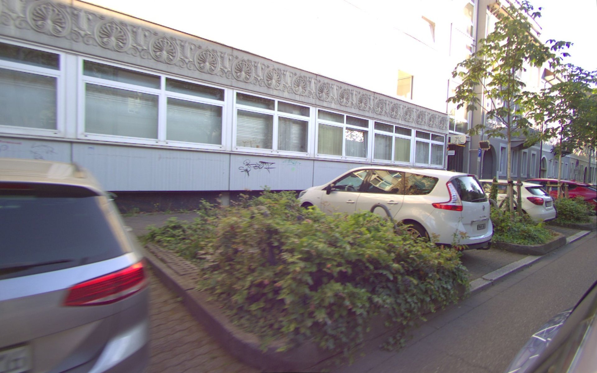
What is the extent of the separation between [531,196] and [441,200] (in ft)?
19.8

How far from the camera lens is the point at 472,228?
17.0 ft

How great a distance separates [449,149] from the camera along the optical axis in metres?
17.6

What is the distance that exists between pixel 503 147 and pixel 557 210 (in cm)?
1583

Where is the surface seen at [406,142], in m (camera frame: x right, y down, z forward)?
(5.63, -1.94, 15.49)

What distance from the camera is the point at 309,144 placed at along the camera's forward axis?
449 inches

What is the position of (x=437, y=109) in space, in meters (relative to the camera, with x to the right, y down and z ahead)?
(7.70, -3.84, 16.67)

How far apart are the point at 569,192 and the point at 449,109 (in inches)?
285

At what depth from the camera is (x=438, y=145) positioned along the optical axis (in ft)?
57.6

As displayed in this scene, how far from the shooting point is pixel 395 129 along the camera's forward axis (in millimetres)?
14610

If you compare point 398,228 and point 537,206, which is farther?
point 537,206

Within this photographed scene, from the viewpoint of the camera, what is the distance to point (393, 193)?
5891 mm

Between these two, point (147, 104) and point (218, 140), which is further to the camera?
point (218, 140)

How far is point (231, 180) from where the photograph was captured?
31.0 feet

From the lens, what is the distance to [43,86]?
271 inches

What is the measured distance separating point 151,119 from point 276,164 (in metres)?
4.04

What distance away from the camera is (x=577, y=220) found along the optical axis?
10.0 meters

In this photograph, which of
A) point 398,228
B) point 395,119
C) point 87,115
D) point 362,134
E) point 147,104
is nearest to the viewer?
point 398,228

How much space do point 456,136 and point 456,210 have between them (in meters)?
14.4

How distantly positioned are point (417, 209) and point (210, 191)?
6058 millimetres

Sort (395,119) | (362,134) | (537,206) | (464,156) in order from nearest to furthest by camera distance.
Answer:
(537,206)
(362,134)
(395,119)
(464,156)

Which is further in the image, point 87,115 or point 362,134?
point 362,134

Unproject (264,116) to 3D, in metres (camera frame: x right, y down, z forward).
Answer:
(-1.01, -2.17, 10.46)
